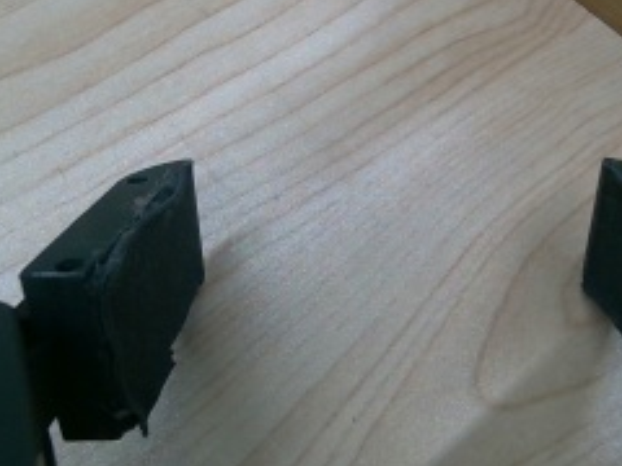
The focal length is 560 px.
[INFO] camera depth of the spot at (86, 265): 6.4 centimeters
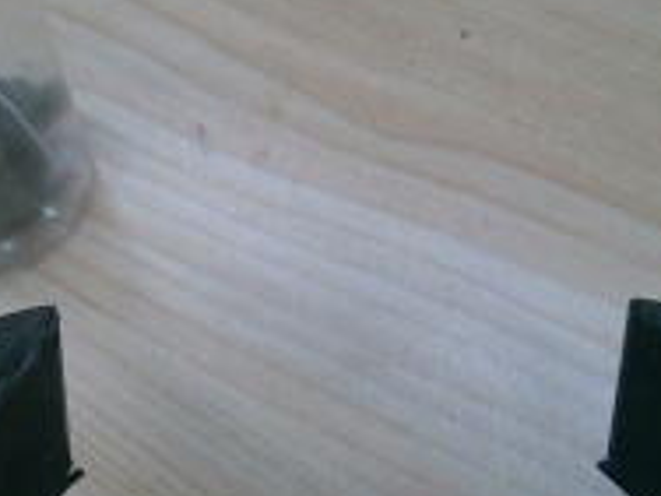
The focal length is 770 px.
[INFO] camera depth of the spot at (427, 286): 15.3 centimeters
